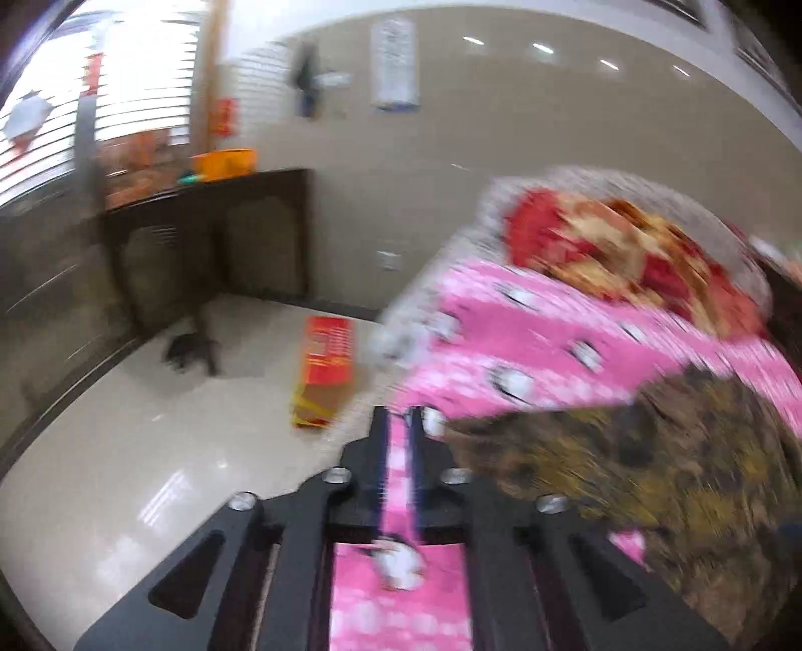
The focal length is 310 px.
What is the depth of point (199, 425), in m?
0.93
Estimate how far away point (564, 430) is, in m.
0.26
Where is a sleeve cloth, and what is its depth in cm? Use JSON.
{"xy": [627, 461], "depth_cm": 22.4}
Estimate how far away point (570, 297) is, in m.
0.40
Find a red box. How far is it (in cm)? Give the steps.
Pixel: (326, 366)
Edge pixels: (299, 369), (353, 378)
Apparent span = √((353 - 299)² + (378 - 369)²) = 55 px
Physical span ≈ 19.2 cm
Depth = focal length · physical span / apparent span = 310 · 19.2 / 55 = 108.2 cm
